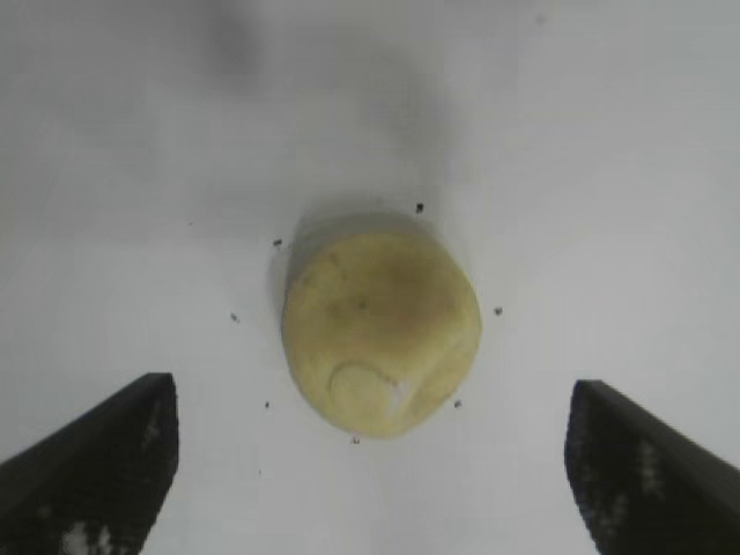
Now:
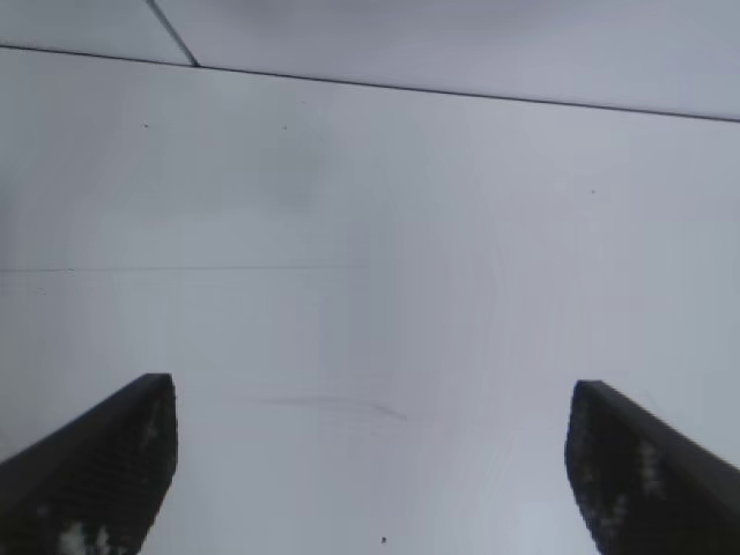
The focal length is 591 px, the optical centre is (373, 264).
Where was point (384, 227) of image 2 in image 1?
out of view
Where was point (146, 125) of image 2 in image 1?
out of view
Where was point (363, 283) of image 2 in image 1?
out of view
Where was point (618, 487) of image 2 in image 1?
on the gripper
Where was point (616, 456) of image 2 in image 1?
on the gripper
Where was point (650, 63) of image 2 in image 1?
out of view
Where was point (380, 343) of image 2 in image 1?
out of view
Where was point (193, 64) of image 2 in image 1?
out of view
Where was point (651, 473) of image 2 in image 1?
on the gripper
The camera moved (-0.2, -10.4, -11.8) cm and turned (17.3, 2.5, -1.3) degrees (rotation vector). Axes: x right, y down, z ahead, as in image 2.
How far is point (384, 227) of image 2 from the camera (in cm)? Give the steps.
Match in image 1: out of view, so can't triangulate
Estimated depth ≈ 31.2 cm
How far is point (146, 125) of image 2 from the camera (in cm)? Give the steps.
Match in image 1: out of view, so can't triangulate
Estimated depth ≈ 31.0 cm
